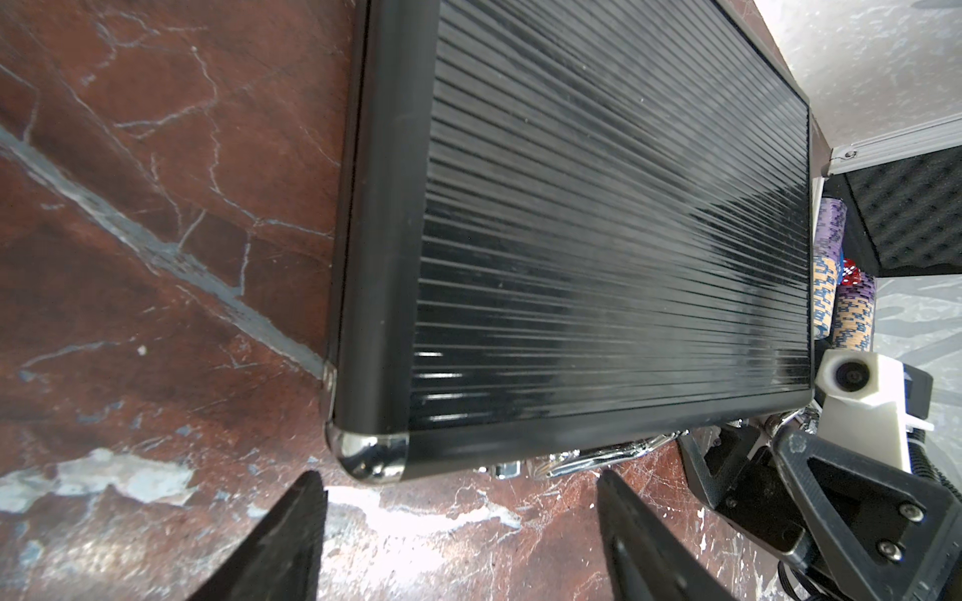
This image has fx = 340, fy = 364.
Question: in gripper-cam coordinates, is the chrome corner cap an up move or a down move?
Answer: Up

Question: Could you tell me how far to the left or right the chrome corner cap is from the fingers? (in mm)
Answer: Left: 25 mm

